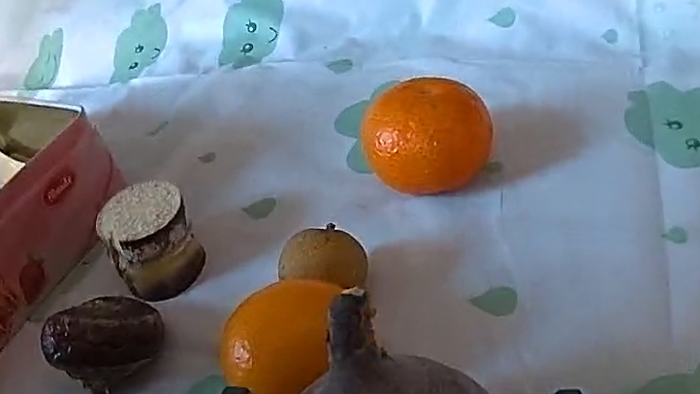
which one closer to camera, the orange seen at (427, 137) or the small yellow fruit seen at (330, 255)?
=> the small yellow fruit
How broad is the orange seen at (427, 137)?
=> approx. 4.6 cm
